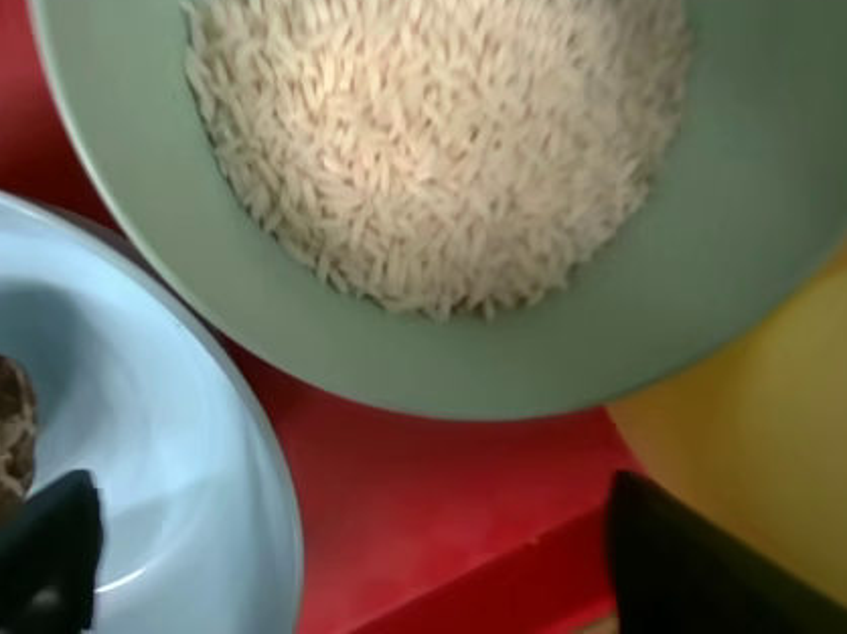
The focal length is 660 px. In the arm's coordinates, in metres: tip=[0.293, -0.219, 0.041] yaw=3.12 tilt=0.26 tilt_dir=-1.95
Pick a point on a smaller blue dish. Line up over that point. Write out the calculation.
Smaller blue dish: pixel (163, 361)
Spot straight below the gripper: (334, 381)
Gap right in the image ~ -0.034 m
Gap up in the image ~ 0.007 m
Image right, in the arm's axes = (cos(yaw), sin(yaw)) = (cos(3.12), sin(3.12)) = (-1.000, 0.022)
Image up, in the arm's axes = (-sin(yaw), cos(yaw)) = (-0.022, -1.000)
Move = gap right * image right + gap up * image up = -0.034 * (-1.000, 0.022) + 0.007 * (-0.022, -1.000) = (0.034, -0.008) m
Target = tip + move = (0.293, -0.219) + (0.034, -0.008) = (0.327, -0.227) m
Distance to move = sqrt(0.034**2 + (-0.008)**2) = 0.035 m
Lined up before moving (within 0.02 m)? 0.035 >= 0.02, so no
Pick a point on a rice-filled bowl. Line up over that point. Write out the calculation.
Rice-filled bowl: pixel (760, 211)
Spot straight below the gripper: (334, 381)
Gap right in the image ~ 0.065 m
Gap up in the image ~ 0.041 m
Image right, in the arm's axes = (cos(yaw), sin(yaw)) = (cos(3.12), sin(3.12)) = (-1.000, 0.022)
Image up, in the arm's axes = (-sin(yaw), cos(yaw)) = (-0.022, -1.000)
Move = gap right * image right + gap up * image up = 0.065 * (-1.000, 0.022) + 0.041 * (-0.022, -1.000) = (-0.066, -0.040) m
Target = tip + move = (0.293, -0.219) + (-0.066, -0.040) = (0.227, -0.259) m
Distance to move = sqrt((-0.066)**2 + (-0.040)**2) = 0.077 m
Lined up before moving (within 0.02 m)? 0.077 >= 0.02, so no
